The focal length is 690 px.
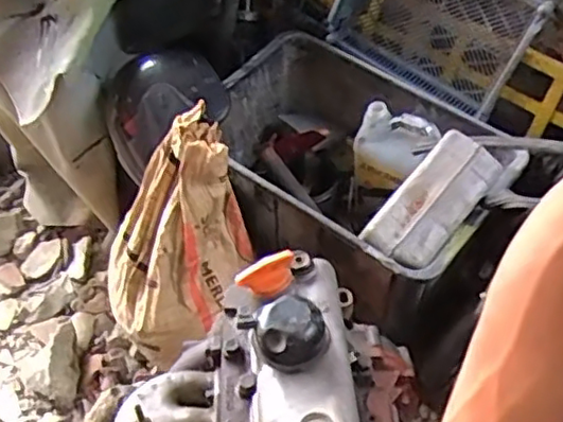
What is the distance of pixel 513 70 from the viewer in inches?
52.95

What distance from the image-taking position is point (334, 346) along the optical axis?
74.9 centimetres

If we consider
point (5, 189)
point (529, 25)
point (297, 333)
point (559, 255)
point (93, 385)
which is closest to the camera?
point (559, 255)

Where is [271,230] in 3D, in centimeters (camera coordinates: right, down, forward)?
(-1.9, 4.0, 139.8)

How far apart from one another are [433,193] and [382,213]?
9.7 cm

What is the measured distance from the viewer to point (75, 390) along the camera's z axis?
1.364 metres

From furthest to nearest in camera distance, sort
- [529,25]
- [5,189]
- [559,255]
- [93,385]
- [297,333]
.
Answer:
1. [5,189]
2. [93,385]
3. [529,25]
4. [297,333]
5. [559,255]

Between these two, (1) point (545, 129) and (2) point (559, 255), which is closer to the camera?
(2) point (559, 255)

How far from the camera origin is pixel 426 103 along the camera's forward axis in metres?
1.440

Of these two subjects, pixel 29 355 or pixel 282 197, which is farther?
pixel 29 355

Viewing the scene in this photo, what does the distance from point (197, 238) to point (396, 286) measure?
1.228 ft

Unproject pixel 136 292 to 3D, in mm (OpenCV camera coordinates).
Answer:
(-273, 153, 1289)

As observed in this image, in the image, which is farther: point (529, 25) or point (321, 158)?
point (321, 158)

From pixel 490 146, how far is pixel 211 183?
1.764 ft

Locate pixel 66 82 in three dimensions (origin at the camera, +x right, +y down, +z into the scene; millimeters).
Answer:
(-408, -244, 1295)

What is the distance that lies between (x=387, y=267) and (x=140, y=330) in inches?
18.34

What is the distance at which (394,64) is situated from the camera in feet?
4.864

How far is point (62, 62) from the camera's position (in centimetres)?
126.8

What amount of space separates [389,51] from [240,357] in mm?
876

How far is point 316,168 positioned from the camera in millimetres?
1568

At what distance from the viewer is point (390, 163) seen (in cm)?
142.1

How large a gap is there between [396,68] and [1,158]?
3.285 feet

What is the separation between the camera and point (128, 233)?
128.0cm
